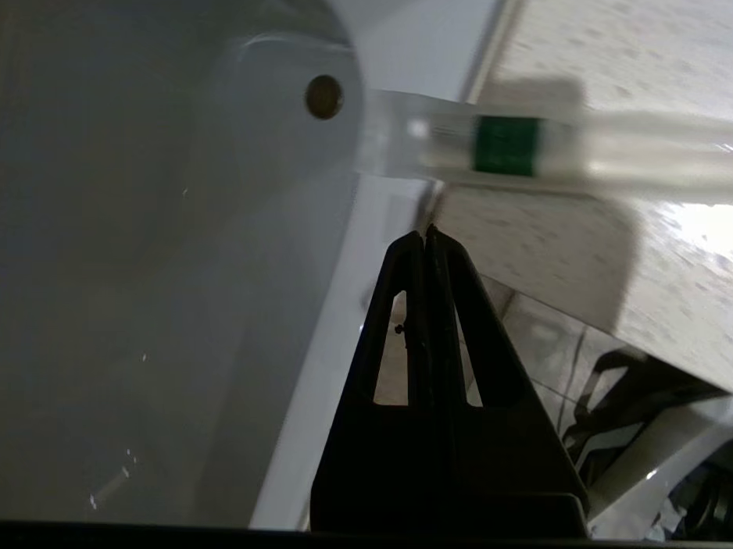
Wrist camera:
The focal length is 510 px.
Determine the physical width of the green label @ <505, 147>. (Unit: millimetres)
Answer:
About 27mm, judging by the image.
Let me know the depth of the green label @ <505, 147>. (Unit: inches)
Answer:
I'd say 8.9in.
